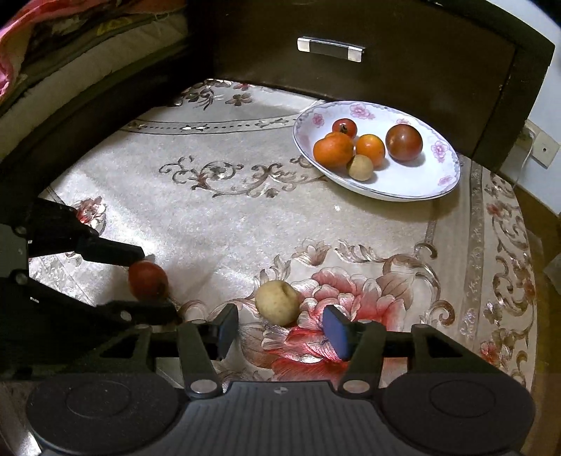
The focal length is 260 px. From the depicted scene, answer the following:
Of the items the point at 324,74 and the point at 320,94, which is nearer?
the point at 324,74

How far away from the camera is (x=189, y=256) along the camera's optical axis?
0.194 m

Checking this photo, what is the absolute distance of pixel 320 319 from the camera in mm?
165

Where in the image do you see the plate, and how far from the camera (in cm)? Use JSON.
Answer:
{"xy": [421, 182], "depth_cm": 23.0}

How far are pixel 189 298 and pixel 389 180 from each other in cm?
20.7

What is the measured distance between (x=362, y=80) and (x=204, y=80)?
11.04 inches

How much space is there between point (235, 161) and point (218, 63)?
0.260m

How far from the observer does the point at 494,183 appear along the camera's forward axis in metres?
0.247

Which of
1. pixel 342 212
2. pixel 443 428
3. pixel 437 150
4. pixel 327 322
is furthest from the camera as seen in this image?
pixel 437 150

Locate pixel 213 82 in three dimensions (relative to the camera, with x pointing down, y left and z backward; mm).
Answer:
(-288, 120, -377)

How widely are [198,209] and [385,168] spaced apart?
188mm

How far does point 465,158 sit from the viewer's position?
0.265 metres

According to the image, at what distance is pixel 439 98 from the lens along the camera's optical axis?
0.243 meters

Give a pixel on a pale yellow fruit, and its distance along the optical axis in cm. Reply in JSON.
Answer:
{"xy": [277, 302], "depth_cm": 13.5}

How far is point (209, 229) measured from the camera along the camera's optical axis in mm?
209

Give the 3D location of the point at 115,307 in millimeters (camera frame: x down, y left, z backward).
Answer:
(31, 87, -114)

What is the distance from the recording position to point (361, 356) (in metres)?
0.070

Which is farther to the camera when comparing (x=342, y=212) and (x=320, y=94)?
(x=320, y=94)

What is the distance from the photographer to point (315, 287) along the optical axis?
179mm
